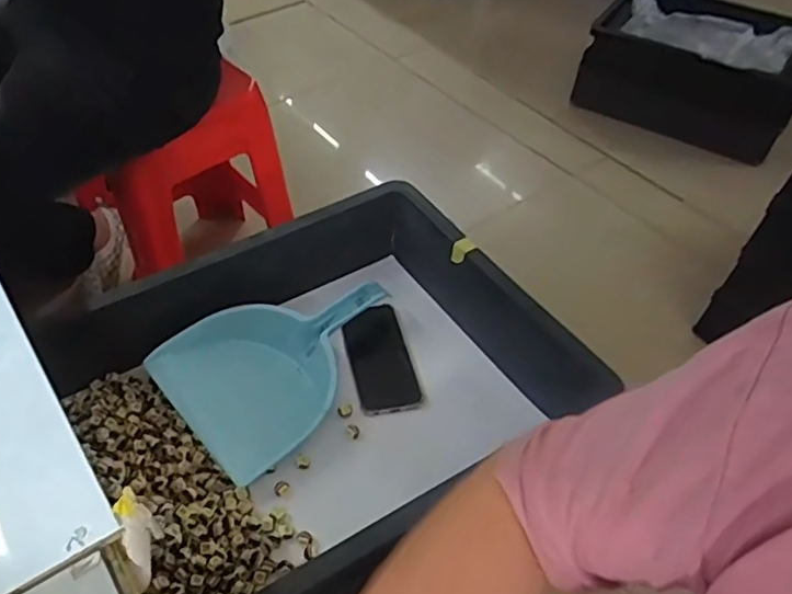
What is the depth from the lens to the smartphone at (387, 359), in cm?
79.8
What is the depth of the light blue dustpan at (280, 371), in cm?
76.8
